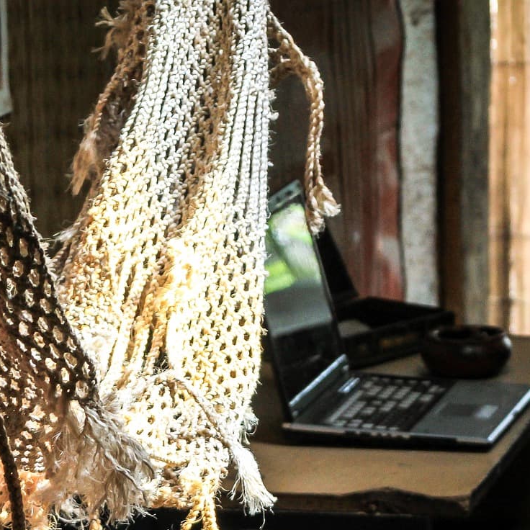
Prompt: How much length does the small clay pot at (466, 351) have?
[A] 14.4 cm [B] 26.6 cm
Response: A

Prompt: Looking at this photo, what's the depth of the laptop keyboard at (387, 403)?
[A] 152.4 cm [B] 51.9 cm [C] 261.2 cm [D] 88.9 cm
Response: C

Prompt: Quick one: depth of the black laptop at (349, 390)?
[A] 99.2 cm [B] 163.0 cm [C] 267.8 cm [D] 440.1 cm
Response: C

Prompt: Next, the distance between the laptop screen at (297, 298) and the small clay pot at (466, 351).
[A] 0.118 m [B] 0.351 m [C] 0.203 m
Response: B

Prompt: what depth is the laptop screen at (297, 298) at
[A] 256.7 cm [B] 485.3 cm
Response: A

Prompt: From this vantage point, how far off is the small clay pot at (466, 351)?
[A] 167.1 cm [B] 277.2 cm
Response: B

